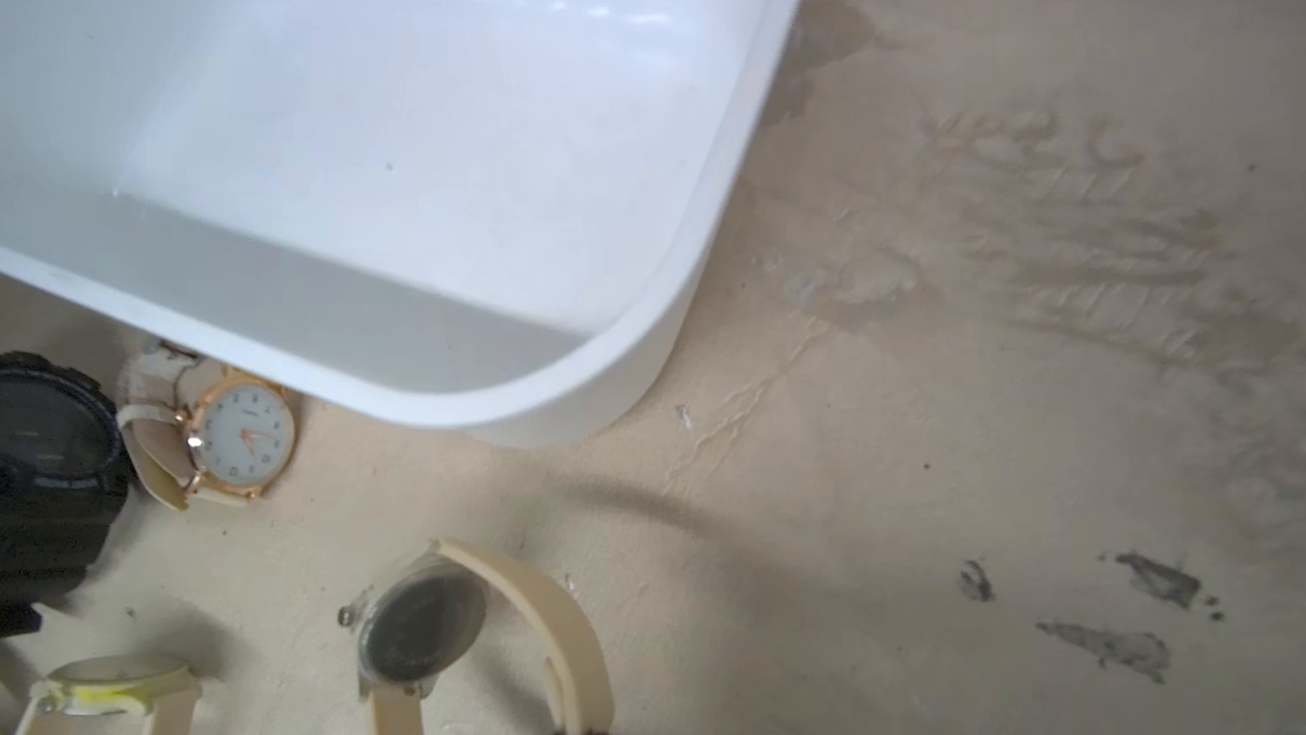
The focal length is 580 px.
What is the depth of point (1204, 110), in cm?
15.4
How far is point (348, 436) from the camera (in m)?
0.185
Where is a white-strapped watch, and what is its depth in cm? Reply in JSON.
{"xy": [210, 432], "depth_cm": 16.8}
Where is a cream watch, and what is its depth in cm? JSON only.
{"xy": [147, 688], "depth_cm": 15.6}
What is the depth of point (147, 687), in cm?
15.6
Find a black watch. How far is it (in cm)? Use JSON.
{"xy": [11, 486], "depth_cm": 16.1}
